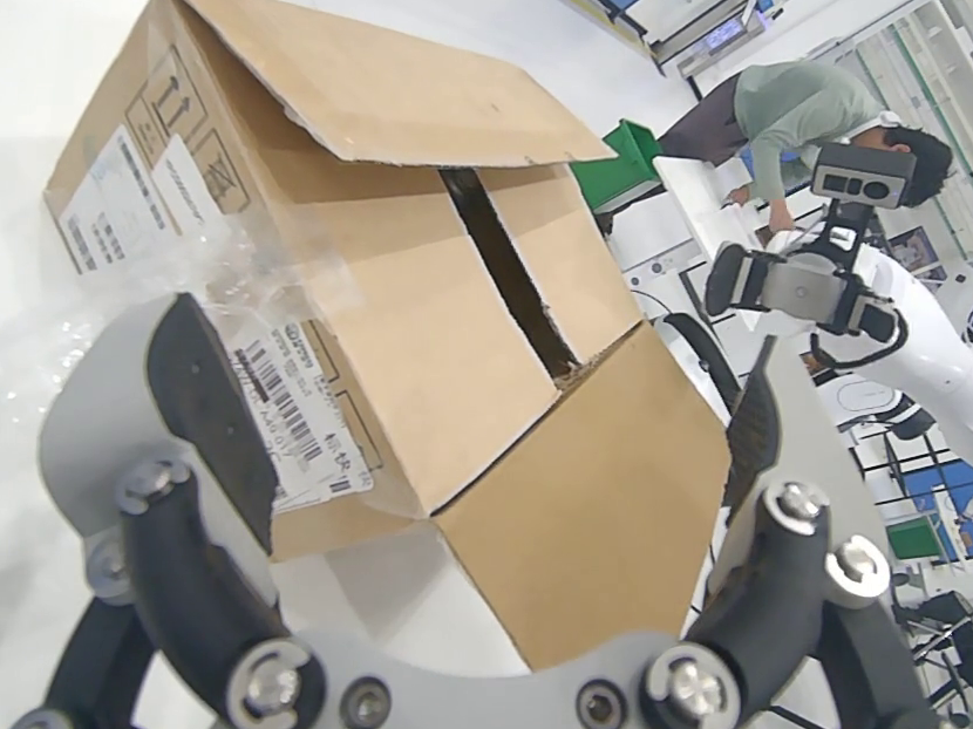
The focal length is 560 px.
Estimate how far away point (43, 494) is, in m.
0.25
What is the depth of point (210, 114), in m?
0.21
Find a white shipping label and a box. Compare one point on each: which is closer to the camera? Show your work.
White shipping label: at (313, 451), depth ≈ 22.7 cm
Box: at (481, 377), depth ≈ 25.9 cm
Comparison: 22.7 < 25.9
Answer: white shipping label
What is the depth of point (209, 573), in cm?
6.8
